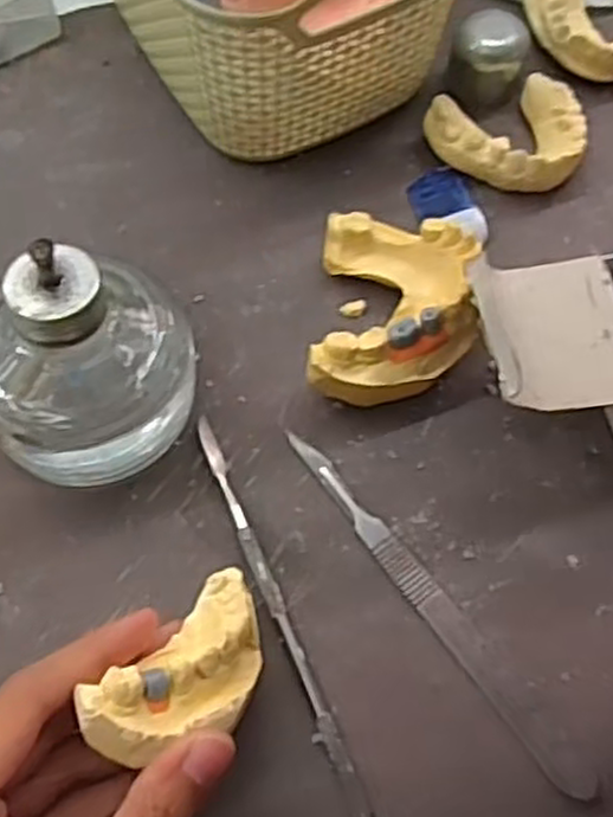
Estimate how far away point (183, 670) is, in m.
0.239
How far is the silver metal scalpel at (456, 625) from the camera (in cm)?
28.0
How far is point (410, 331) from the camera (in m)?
0.289
